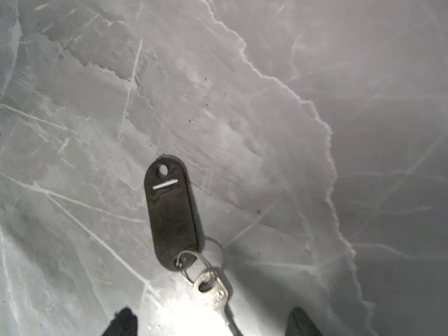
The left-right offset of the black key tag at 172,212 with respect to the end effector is 0.6 in to the left.
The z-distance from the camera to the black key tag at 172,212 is 5.2 in.
